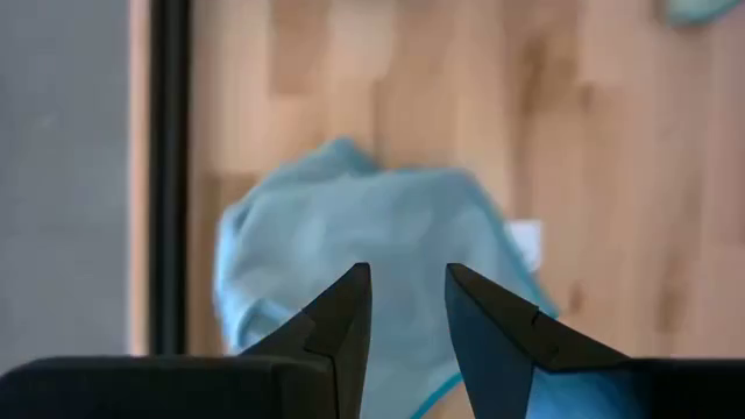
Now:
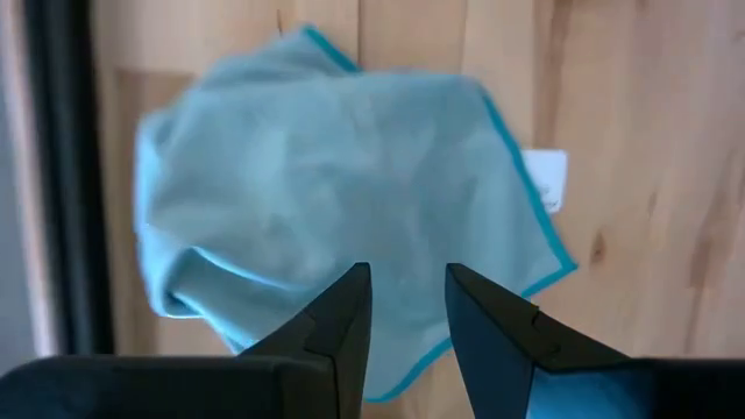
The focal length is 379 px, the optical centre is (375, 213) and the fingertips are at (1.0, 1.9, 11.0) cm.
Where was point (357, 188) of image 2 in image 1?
[377, 257]
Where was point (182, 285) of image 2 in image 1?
[250, 330]
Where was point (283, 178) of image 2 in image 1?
[323, 252]
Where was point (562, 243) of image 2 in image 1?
[544, 294]
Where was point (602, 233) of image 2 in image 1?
[578, 286]
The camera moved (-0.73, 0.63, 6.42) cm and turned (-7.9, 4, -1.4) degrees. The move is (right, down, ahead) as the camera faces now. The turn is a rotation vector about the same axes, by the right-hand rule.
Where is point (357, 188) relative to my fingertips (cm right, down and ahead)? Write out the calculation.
In image 1: (377, 257)
Lens distortion: small, but there's too little parallax to triangulate reliably
Estimated depth ≈ 20.4 cm
Right of the camera = (x - centre x) · depth / focal length = (357 - 375) · 20.4 / 379 = -1.0 cm
Down from the camera = (y - centre y) · depth / focal length = (188 - 213) · 20.4 / 379 = -1.3 cm
Offset = (right, down, depth) - fingertips = (-1.0, -1.3, 20.4) - (1.0, 1.9, 11.0) = (-2.0, -3.2, 9.4) cm
Would the fingertips close on that exact spot? no
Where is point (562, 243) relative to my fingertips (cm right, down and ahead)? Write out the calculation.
In image 1: (544, 294)
Lens distortion: small
Without the rotation = (544, 294) rotated by (7.9, -4, 1.4) degrees = (509, 243)
Disparity in x = 509 - 562 = -53 px
Pixels from centre = 509 - 375 = 134 px
Depth = (focal length · move right - pixels from centre · move ahead) / disparity = (379 · (-0.73) - 134 · 6.42) / (-53) = (-276.67 - 860.28) / (-53) = -1136.95 / (-53) = 21.5 cm
Right of the camera = (x - centre x) · depth / focal length = (562 - 375) · 21.5 / 379 = 10.6 cm
Down from the camera = (y - centre y) · depth / focal length = (243 - 213) · 21.5 / 379 = 1.7 cm
Offset = (right, down, depth) - fingertips = (10.6, 1.7, 21.5) - (1.0, 1.9, 11.0) = (9.6, -0.2, 10.5) cm
Would the fingertips close on that exact spot? no
